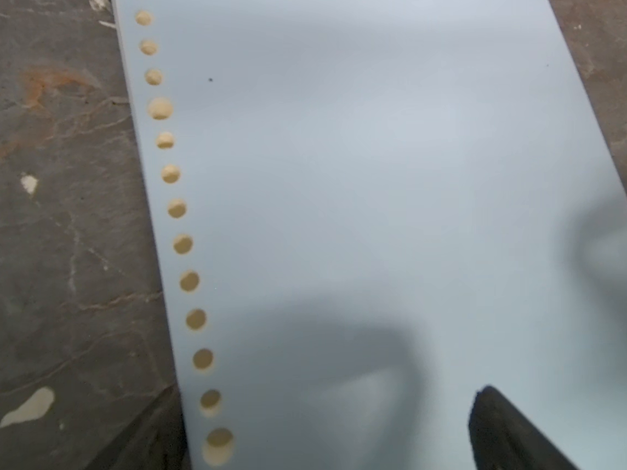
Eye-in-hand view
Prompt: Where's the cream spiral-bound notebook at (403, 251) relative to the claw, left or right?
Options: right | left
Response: right

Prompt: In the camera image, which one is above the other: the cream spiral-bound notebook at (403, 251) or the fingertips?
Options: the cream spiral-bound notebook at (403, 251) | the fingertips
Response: the cream spiral-bound notebook at (403, 251)

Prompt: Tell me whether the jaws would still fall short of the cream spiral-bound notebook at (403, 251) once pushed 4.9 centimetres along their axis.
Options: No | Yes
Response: No

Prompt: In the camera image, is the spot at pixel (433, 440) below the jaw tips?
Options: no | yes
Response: yes

